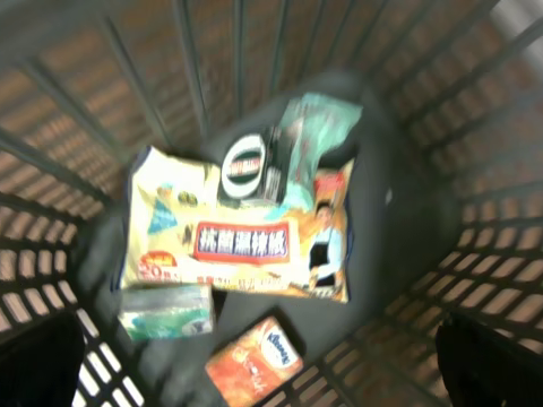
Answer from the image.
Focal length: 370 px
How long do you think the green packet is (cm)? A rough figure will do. 7 cm, roughly.
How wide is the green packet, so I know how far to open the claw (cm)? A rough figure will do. Somewhere near 4 cm.
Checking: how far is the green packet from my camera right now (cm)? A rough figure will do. Somewhere near 30 cm.
